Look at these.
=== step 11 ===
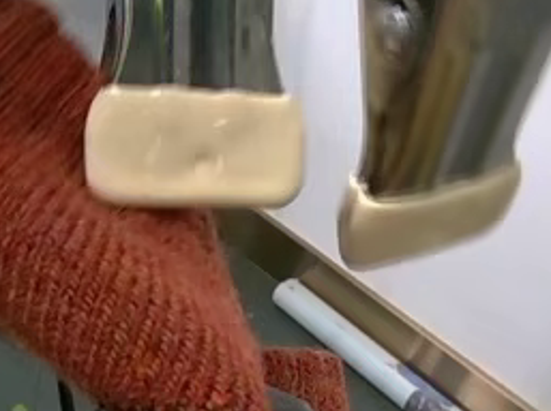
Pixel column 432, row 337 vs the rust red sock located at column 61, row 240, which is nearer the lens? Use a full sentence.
Between pixel column 432, row 337 and the rust red sock located at column 61, row 240, the lens is nearest to the rust red sock located at column 61, row 240.

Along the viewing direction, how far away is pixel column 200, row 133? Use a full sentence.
The image puts pixel column 200, row 133 at a depth of 90 millimeters.

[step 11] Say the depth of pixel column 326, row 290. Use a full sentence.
The distance from the camera to pixel column 326, row 290 is 1295 millimeters.

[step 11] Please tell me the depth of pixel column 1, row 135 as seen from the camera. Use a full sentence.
In camera coordinates, pixel column 1, row 135 has a depth of 84 millimeters.

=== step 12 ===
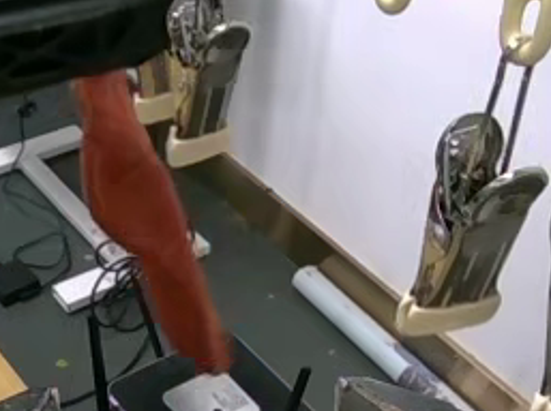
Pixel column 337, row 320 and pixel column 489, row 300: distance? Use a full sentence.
The distance separating pixel column 337, row 320 and pixel column 489, row 300 is roughly 1133 millimeters.

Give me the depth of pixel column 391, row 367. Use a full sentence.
The image puts pixel column 391, row 367 at a depth of 1299 millimeters.

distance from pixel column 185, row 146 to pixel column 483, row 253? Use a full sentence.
Going straight from pixel column 185, row 146 to pixel column 483, row 253 covers 115 millimeters.

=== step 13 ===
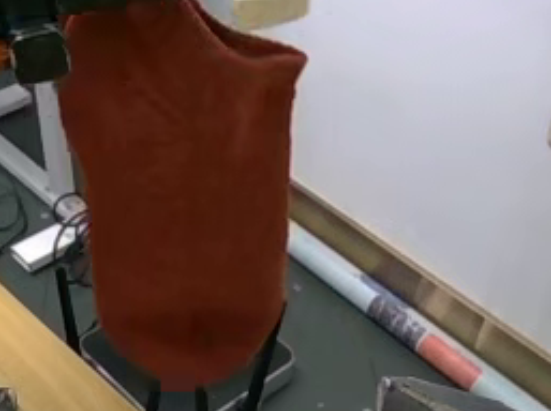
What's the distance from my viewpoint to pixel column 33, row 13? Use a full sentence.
Measured from the camera, pixel column 33, row 13 is 189 millimeters away.

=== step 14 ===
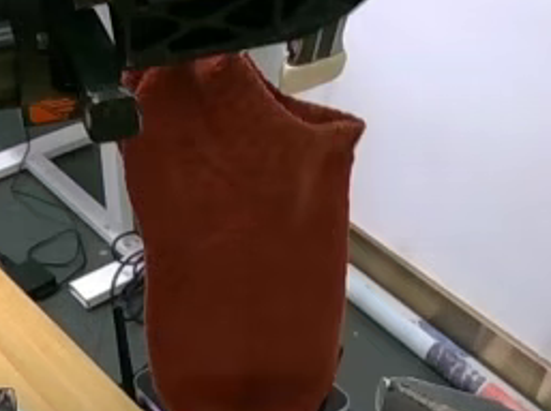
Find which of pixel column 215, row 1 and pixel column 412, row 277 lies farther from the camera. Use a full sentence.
Between pixel column 412, row 277 and pixel column 215, row 1, the one that lies farther from the camera is pixel column 412, row 277.

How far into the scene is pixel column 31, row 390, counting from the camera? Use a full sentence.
In camera coordinates, pixel column 31, row 390 has a depth of 414 millimeters.

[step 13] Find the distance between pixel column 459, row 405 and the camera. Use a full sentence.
The distance between the lens and pixel column 459, row 405 is 90 millimeters.

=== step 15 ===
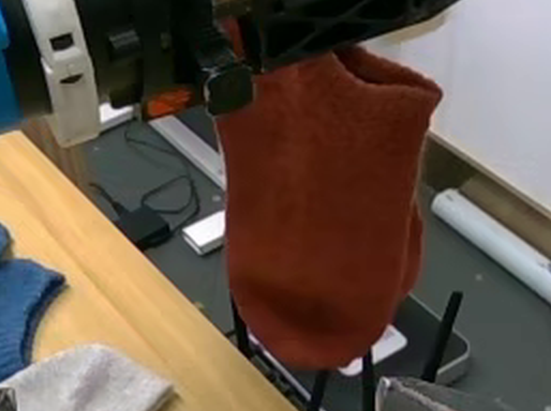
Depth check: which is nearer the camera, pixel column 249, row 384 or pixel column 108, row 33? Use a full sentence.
Of pixel column 108, row 33 and pixel column 249, row 384, the one nearer the lens is pixel column 108, row 33.

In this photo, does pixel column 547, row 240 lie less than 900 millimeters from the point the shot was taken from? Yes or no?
no

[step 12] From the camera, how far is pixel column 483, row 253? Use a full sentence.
From where the picture was taken, pixel column 483, row 253 is about 235 millimeters away.

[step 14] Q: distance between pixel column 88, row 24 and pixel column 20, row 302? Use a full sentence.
A straight line from pixel column 88, row 24 to pixel column 20, row 302 would be 300 millimeters long.

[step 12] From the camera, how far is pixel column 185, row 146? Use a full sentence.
Judging by eye, pixel column 185, row 146 is 302 millimeters from the camera.

